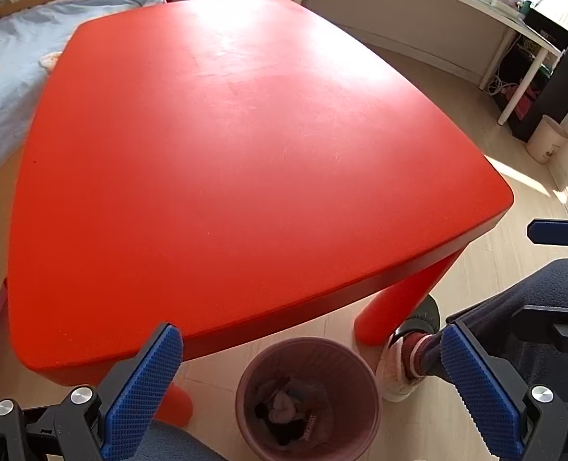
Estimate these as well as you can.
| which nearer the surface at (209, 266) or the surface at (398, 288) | The surface at (209, 266). |
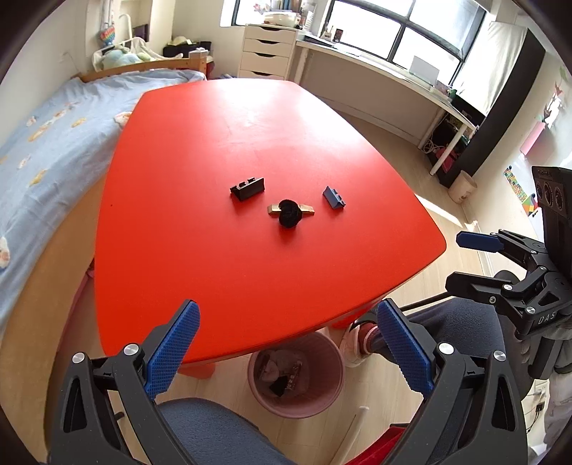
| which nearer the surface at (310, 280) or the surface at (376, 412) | The surface at (310, 280). |
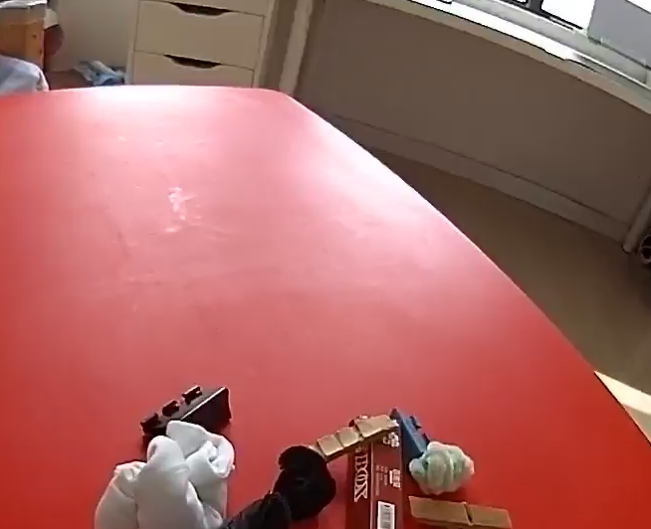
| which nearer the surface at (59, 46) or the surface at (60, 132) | The surface at (60, 132). |
